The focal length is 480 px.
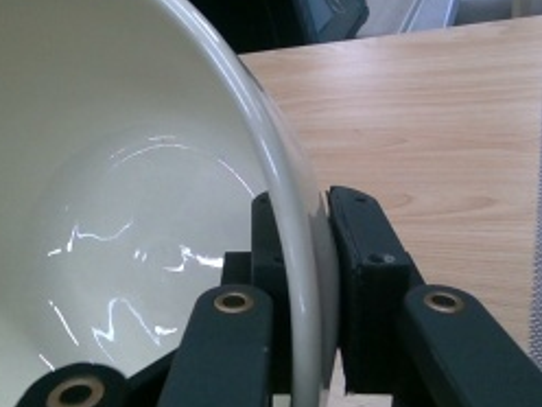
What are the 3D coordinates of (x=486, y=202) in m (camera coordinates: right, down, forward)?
(0.130, -0.001, 0.286)

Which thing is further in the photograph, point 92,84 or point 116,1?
point 92,84

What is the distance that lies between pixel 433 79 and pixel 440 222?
170 mm

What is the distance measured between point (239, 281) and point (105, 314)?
10.7 centimetres

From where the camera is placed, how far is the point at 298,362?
0.073m

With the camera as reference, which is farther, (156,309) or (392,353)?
(156,309)

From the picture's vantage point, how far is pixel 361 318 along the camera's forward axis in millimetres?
76

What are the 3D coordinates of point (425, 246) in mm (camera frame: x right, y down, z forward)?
(90, 25, 278)

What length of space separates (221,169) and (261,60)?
428 mm

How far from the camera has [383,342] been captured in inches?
3.01

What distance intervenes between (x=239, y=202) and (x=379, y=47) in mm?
380

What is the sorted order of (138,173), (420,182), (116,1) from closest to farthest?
(116,1) → (138,173) → (420,182)

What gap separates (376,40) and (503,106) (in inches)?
7.47

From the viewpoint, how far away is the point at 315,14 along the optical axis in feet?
5.283

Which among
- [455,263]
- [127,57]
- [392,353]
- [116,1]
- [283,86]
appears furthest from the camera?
[283,86]

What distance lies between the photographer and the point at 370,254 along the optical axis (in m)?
0.078

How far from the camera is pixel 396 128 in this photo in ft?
1.220

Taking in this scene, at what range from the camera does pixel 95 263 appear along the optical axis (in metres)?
0.176

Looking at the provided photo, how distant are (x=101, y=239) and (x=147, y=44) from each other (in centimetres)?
7.8

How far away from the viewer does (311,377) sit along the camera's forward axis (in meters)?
0.073

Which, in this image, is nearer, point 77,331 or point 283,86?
point 77,331

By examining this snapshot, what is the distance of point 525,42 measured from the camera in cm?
40.1

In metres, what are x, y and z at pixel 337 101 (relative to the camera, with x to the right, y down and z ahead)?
(0.061, -0.092, 0.431)
